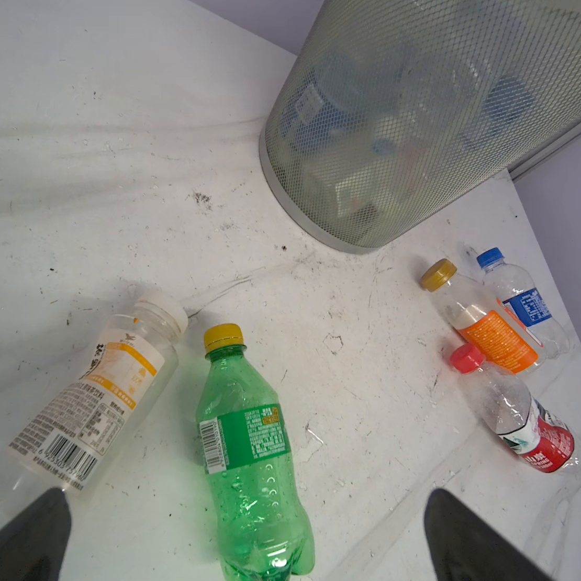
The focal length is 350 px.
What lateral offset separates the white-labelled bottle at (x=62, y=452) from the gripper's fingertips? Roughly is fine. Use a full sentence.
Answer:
Seen from the wrist camera, the white-labelled bottle at (x=62, y=452) is offset from the fingertips by 9 cm left.
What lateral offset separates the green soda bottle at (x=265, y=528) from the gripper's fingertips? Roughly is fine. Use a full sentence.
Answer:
Seen from the wrist camera, the green soda bottle at (x=265, y=528) is offset from the fingertips by 1 cm right.
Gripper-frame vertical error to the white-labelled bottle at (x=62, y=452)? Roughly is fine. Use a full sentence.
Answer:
The gripper's vertical error to the white-labelled bottle at (x=62, y=452), expressed in its own frame, is 5 cm down.
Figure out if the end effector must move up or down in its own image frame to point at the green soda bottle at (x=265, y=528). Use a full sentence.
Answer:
For the jaws to point directly at the green soda bottle at (x=265, y=528), the camera frame direction is down.
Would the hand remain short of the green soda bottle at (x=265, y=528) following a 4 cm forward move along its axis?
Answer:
Yes
